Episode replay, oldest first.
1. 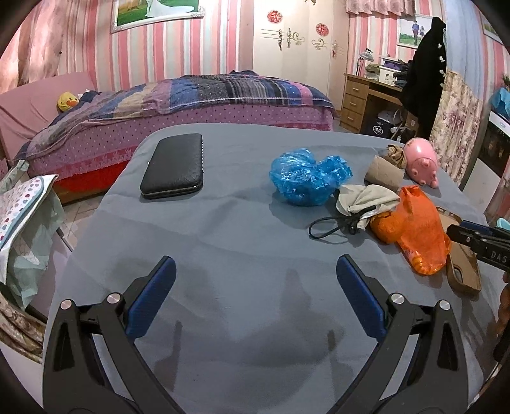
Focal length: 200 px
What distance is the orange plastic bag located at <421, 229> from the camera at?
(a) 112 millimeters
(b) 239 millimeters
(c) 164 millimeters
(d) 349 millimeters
(c) 164 millimeters
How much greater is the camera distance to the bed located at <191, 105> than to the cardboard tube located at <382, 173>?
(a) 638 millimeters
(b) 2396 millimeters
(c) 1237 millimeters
(a) 638 millimeters
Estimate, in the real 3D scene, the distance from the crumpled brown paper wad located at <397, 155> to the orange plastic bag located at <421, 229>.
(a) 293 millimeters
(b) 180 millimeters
(b) 180 millimeters
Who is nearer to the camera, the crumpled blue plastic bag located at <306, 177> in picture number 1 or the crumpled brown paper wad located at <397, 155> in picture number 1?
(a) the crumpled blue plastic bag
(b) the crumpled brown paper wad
(a) the crumpled blue plastic bag
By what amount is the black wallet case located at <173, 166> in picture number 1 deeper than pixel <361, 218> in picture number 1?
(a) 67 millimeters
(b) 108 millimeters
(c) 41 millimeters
(a) 67 millimeters
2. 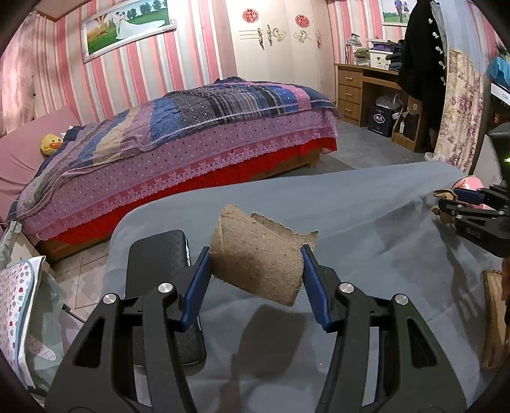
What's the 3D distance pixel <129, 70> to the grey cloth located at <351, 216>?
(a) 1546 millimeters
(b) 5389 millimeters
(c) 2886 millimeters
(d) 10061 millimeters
(c) 2886 millimeters
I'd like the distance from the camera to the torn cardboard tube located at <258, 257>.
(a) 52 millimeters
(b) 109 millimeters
(b) 109 millimeters
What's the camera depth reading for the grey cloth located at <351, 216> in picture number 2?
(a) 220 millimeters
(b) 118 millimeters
(a) 220 millimeters
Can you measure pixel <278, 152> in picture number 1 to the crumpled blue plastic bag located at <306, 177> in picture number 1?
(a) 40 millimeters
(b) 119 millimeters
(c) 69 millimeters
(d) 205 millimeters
(b) 119 millimeters
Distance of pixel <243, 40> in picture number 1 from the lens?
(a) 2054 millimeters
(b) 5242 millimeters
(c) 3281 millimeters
(a) 2054 millimeters
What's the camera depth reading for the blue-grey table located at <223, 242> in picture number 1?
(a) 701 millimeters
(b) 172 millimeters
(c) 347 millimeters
(b) 172 millimeters
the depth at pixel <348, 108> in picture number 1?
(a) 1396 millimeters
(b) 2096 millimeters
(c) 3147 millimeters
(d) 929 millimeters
(b) 2096 millimeters
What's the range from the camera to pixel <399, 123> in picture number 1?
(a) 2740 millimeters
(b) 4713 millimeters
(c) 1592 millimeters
(c) 1592 millimeters
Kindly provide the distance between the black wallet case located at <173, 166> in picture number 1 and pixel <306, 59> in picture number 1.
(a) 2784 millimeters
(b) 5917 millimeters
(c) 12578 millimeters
(a) 2784 millimeters
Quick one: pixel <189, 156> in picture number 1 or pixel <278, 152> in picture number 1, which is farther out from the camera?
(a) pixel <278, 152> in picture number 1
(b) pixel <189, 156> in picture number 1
(a) pixel <278, 152> in picture number 1
